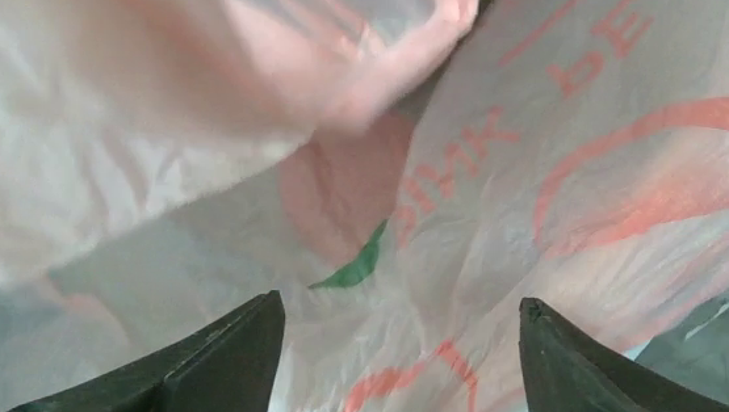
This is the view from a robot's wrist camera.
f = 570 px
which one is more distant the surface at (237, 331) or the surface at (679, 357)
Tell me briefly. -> the surface at (679, 357)
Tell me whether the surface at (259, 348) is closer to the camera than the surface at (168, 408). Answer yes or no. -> no
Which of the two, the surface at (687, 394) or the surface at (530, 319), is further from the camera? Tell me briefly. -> The surface at (530, 319), by depth.
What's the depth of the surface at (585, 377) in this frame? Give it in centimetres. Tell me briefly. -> Maybe 8.6 centimetres.
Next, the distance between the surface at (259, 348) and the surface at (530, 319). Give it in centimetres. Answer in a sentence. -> My estimate is 6.2 centimetres.
